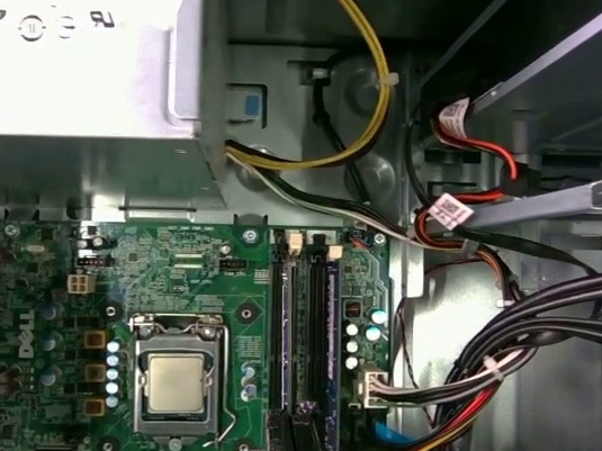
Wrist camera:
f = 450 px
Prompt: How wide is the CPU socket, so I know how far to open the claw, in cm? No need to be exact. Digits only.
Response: 5

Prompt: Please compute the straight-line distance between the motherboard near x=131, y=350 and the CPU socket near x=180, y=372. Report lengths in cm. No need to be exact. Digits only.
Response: 3

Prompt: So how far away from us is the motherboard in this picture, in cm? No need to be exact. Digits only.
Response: 24

